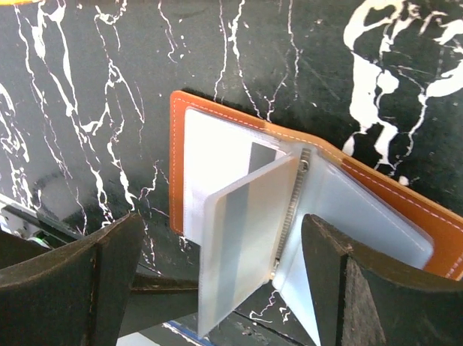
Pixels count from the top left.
Check the distance from my fingertips to the open card holder @ (443, 223). Report lengths in inches.
Answer: 3.5
how much left or right till im lined up with the upright sleeve @ (241, 240)
Report lengths in inches.
Answer: right by 0.4
What's the distance to the upright sleeve @ (241, 240) from the camera position (inches)?
Answer: 5.7
